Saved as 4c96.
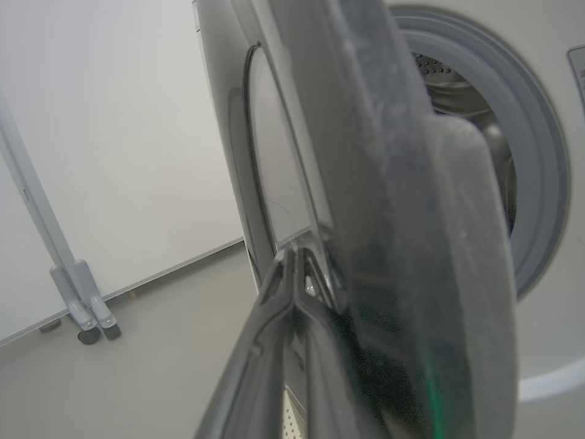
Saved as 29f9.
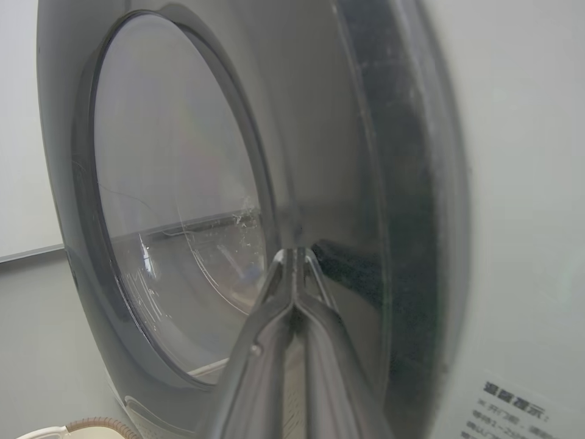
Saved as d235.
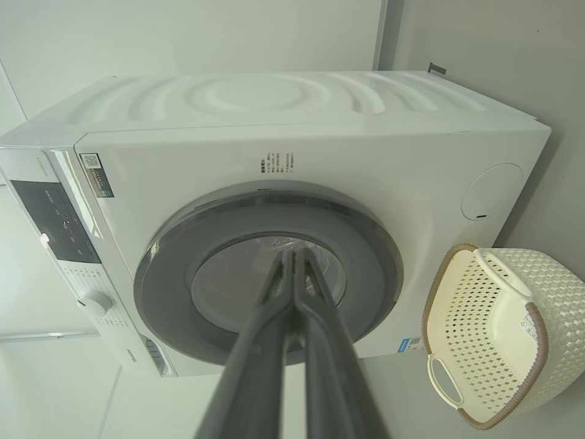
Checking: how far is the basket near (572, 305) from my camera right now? 34.2 centimetres
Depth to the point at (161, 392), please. 122.9 centimetres
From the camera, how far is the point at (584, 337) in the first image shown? 21.6 centimetres
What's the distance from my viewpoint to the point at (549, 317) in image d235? 33.1 centimetres
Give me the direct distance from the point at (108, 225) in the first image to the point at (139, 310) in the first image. 32.2 centimetres
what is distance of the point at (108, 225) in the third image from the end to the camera 108.2 centimetres
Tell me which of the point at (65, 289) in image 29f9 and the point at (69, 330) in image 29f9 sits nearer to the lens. the point at (69, 330) in image 29f9
